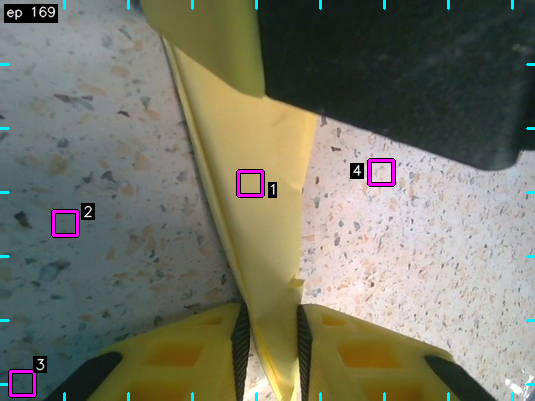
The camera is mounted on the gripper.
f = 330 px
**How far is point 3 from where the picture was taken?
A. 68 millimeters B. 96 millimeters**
A.

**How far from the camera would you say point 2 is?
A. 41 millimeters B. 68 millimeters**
B.

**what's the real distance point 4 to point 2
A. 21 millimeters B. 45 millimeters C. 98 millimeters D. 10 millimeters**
C.

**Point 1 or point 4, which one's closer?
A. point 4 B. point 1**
B.

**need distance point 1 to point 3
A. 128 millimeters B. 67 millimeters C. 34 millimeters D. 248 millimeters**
B.

